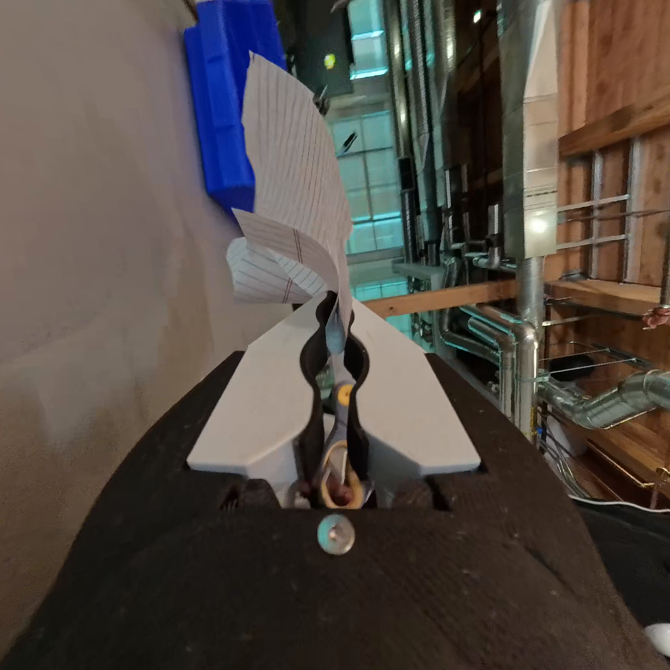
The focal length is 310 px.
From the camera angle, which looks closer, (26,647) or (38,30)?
(26,647)

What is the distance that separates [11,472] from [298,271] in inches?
4.97

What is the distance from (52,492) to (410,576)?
5.97 inches

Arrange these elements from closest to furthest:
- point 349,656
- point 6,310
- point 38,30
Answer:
point 349,656 → point 6,310 → point 38,30

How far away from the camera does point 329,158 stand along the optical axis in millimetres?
102

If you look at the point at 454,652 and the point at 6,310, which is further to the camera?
the point at 6,310

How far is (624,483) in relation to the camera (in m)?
2.73

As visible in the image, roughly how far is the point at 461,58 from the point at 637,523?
218.35 inches

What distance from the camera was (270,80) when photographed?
0.307 feet

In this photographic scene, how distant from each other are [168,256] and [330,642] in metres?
0.26

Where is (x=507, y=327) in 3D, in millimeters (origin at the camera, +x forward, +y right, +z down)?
(2640, 1497, -85)

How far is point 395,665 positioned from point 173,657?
2.8cm

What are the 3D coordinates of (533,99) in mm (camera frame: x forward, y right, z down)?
(2138, 1441, -1719)

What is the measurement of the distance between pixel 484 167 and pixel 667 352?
2.71 meters

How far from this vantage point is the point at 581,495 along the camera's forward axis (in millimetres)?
2663

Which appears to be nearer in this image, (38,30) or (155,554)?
(155,554)

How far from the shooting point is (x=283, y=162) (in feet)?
0.33

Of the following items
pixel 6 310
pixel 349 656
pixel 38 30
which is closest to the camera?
pixel 349 656

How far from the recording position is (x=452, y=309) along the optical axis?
4348mm

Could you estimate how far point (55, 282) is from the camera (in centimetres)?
14.2

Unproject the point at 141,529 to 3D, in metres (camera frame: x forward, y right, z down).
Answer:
(0.056, -0.034, 0.034)

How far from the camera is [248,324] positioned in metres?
0.41

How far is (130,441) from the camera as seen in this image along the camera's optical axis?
0.577ft
